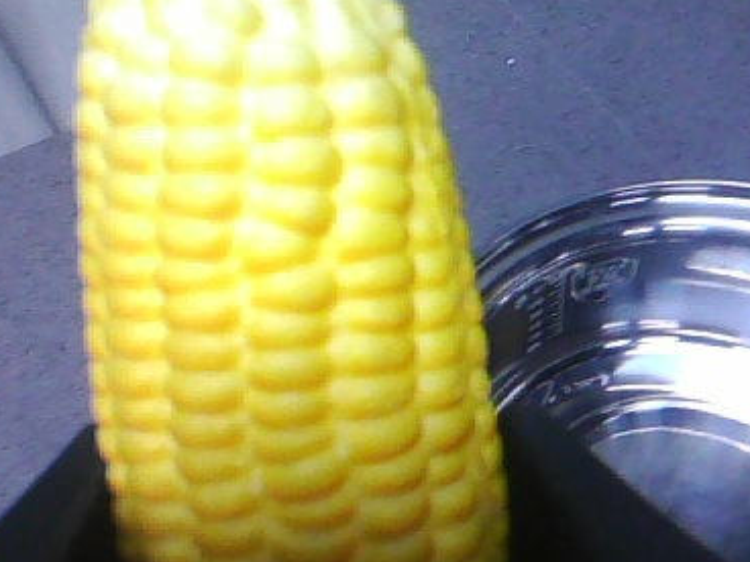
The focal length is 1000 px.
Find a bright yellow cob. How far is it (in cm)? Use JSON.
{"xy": [288, 345], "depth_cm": 8.8}
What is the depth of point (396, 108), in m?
0.090
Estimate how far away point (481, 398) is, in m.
0.099
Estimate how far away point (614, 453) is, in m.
0.437
